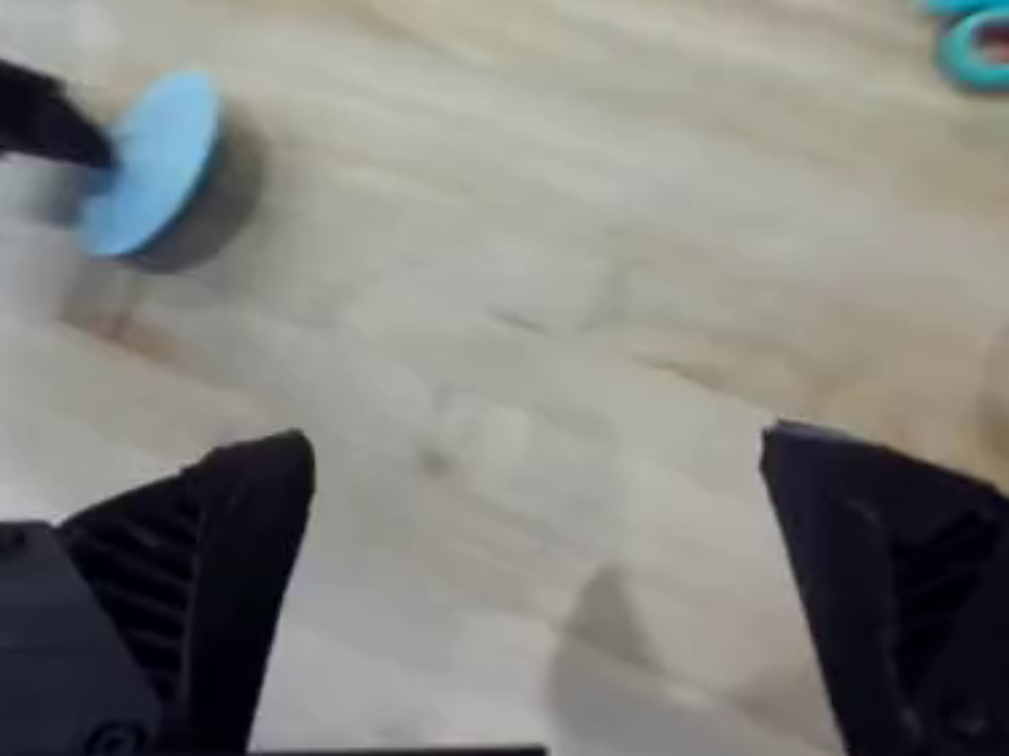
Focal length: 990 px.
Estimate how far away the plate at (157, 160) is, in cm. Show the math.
True span ≈ 11.4 cm
Edges: (115, 256), (190, 72)
Span in pixels = √((190 − 115)² + (256 − 72)²) = 199 px
Distance = focal length × true span ÷ span in pixels = 990 × 11.4 ÷ 199 = 56.7 cm
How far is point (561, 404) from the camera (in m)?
0.49
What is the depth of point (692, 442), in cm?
47.3
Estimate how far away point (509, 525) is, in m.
0.48
